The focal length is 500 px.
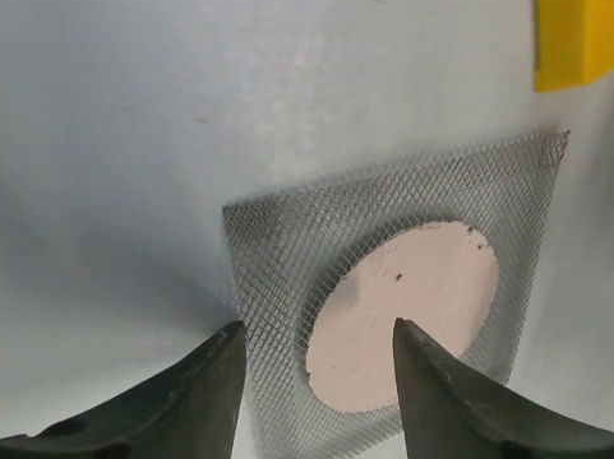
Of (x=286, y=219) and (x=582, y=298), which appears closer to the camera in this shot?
(x=286, y=219)

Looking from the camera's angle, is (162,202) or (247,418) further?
(247,418)

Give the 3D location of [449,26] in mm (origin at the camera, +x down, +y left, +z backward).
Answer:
(-56, -39, -138)

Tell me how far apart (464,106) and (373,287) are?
0.065 metres

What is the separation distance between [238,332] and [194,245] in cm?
2.6

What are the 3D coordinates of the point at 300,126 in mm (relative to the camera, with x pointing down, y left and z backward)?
(-27, 2, -132)

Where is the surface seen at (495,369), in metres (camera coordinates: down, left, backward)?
(0.065, -0.089, -0.228)

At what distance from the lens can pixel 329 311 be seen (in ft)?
0.539

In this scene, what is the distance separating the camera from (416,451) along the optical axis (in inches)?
4.10

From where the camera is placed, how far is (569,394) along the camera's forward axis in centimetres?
27.7

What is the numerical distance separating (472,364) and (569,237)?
6.8 centimetres

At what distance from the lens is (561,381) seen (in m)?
0.265

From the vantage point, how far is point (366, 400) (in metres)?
0.195

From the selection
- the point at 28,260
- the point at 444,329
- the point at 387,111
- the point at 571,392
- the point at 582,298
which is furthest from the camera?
the point at 571,392

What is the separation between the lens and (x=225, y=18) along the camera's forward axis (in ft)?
0.370

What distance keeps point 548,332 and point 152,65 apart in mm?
212

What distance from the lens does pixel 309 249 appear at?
0.150m

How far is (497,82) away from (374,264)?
0.069 metres

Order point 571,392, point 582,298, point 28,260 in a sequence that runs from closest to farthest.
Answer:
point 28,260, point 582,298, point 571,392

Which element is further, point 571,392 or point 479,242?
point 571,392

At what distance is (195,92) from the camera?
11.7 centimetres

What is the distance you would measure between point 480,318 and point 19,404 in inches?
6.52

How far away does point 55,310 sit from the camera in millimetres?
125
